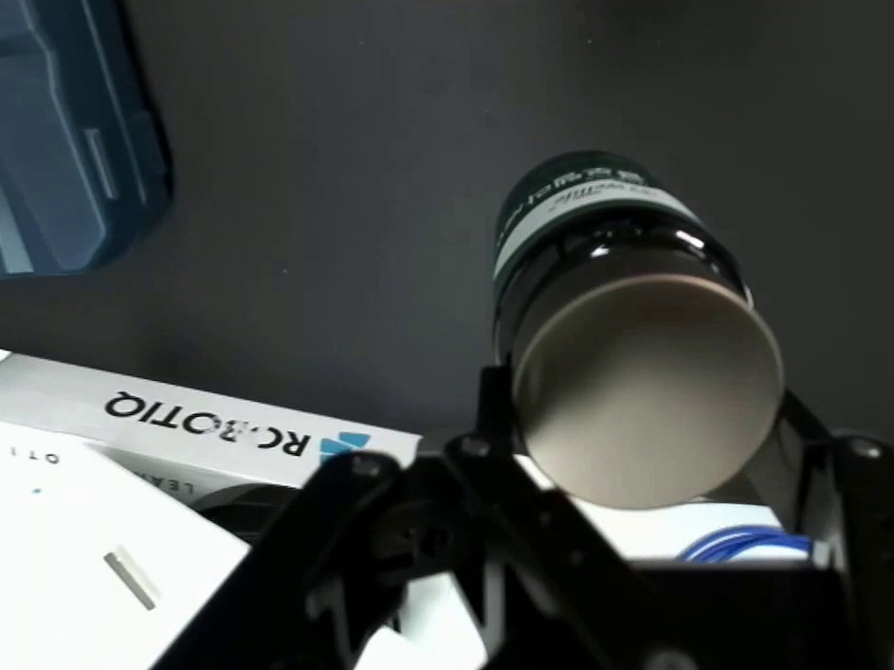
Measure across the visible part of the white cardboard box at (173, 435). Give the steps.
True size ≈ 8.6 cm
Edges: (163, 489), (183, 388)
Size in the image = √((183 - 163)² + (489 - 388)²) = 103 px
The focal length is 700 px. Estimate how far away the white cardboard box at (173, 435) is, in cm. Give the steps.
Depth = focal length × true size / size in the image = 700 × 8.6 / 103 = 58.4 cm
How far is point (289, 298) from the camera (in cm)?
55.9
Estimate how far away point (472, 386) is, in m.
0.590
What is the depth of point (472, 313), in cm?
55.8
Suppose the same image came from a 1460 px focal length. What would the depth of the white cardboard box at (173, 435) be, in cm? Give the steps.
Depth = focal length × true size / size in the image = 1460 × 8.6 / 103 = 121.9 cm
